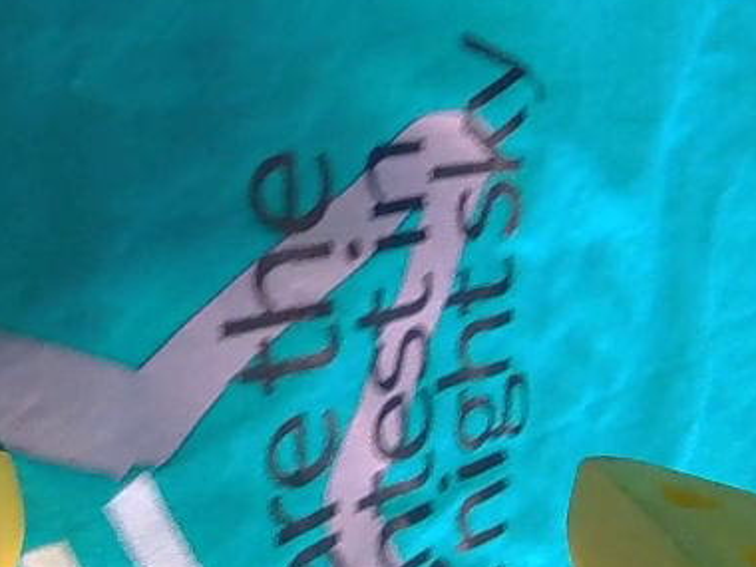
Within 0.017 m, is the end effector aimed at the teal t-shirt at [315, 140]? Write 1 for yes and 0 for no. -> 0
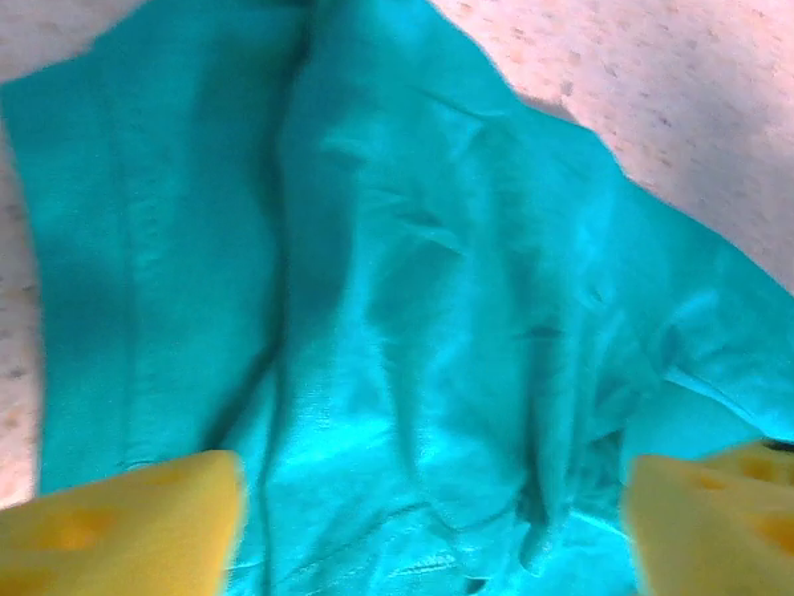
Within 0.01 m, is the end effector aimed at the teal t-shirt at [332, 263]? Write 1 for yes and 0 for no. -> 0
